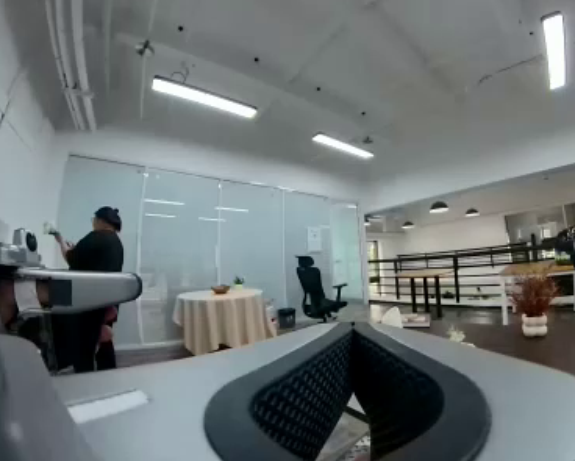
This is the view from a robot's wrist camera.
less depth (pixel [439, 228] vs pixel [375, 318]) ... pixel [375, 318]
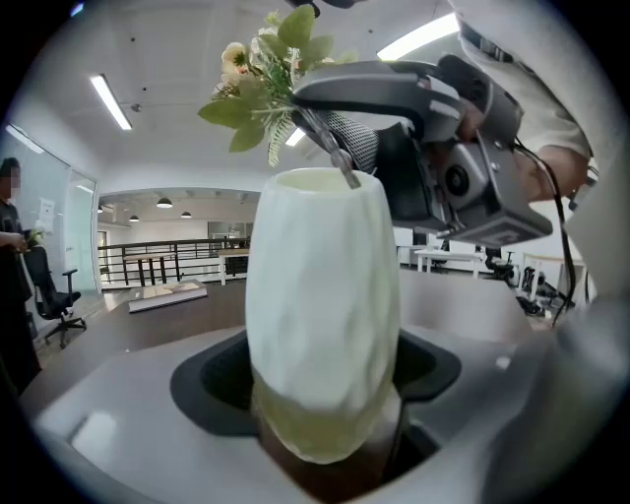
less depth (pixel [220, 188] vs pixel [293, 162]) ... pixel [220, 188]
